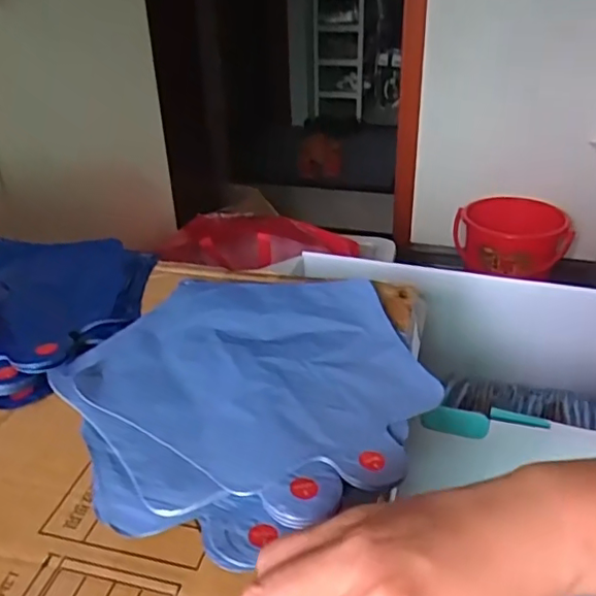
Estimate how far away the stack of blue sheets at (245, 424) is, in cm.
42.3
